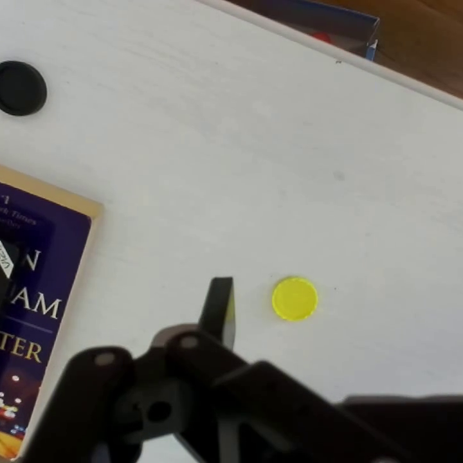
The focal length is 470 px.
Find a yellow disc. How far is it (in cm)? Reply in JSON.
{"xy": [293, 294], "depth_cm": 32.5}
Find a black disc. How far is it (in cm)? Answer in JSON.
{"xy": [16, 79], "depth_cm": 28.0}
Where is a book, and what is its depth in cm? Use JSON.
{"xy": [22, 209], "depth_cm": 27.8}
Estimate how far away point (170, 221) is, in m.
0.311
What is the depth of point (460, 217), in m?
0.315
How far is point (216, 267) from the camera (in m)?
0.321
